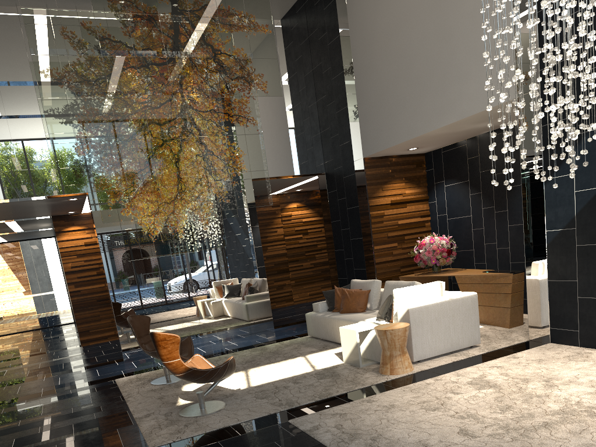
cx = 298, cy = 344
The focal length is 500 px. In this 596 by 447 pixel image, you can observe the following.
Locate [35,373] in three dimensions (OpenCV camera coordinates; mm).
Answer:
(-4520, 504, 8633)

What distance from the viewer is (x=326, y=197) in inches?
389

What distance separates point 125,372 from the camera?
764 cm

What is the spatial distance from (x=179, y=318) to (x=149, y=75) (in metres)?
3.80

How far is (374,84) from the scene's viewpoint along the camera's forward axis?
782cm

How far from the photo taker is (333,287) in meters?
10.4

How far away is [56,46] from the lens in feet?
22.3

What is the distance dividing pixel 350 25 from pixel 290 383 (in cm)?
611

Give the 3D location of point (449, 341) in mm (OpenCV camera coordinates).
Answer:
(1801, -25, 5961)

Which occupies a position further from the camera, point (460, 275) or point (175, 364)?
point (460, 275)

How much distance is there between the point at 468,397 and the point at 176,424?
276cm

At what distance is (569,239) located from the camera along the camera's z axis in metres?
5.41

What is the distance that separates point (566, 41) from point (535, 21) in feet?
5.24

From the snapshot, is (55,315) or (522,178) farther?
(55,315)

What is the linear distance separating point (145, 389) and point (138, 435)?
5.81ft

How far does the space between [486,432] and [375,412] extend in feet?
3.34

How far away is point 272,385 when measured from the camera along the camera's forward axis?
228 inches

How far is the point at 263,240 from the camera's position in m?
12.4

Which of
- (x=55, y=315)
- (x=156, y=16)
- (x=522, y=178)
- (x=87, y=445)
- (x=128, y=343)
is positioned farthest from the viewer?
(x=55, y=315)

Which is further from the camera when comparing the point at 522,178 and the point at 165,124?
the point at 165,124

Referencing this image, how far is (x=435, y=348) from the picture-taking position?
588cm

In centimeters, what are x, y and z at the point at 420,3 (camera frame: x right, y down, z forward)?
(162, -449, 662)

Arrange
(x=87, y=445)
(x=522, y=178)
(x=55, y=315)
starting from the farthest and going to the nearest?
(x=55, y=315)
(x=522, y=178)
(x=87, y=445)
